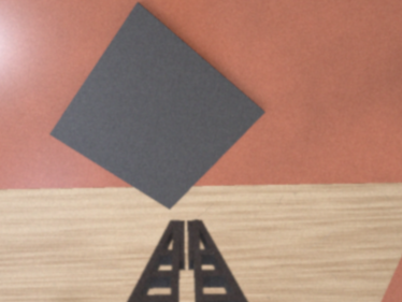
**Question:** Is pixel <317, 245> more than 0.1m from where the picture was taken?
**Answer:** yes

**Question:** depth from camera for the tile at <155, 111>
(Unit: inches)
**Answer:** 8.3in

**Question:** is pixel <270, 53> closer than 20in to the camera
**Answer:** yes

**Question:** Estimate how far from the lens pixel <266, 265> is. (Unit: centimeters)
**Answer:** 29.1cm

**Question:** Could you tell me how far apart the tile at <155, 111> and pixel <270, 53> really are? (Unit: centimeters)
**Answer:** 8.3cm

